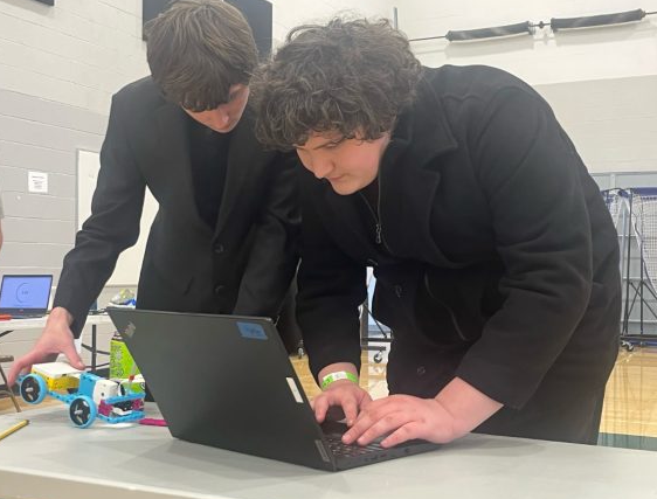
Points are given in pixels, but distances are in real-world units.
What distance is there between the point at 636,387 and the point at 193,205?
14.3 ft

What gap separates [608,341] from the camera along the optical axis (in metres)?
1.11

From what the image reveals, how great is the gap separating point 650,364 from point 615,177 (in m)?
2.44

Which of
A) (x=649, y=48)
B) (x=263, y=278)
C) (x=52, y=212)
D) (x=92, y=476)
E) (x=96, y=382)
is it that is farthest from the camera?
(x=649, y=48)

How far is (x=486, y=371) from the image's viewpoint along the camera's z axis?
914mm

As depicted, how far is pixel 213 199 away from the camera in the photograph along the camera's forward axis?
4.76 feet

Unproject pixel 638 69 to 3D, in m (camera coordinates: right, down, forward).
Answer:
(3.22, -1.87, 7.99)

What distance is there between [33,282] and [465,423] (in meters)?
3.79

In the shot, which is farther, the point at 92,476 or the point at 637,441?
the point at 637,441

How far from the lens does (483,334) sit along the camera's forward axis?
37.2 inches

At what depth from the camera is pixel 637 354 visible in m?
7.02

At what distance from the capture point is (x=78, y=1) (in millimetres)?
5204

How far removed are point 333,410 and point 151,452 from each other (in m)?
0.27

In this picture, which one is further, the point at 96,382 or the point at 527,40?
the point at 527,40

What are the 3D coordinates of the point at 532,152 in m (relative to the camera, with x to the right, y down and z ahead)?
(0.24, -0.12, 0.92)

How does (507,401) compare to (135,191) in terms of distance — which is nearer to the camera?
(507,401)

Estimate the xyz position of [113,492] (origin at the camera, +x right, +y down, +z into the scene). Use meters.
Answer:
(-0.21, 0.23, 0.74)

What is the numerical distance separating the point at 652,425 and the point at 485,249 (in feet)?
9.94

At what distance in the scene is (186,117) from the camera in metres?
1.42

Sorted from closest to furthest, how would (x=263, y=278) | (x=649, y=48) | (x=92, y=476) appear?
(x=92, y=476)
(x=263, y=278)
(x=649, y=48)

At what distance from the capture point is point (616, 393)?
15.6ft

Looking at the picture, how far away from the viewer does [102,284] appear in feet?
4.64

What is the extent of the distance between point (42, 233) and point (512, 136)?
4471 millimetres
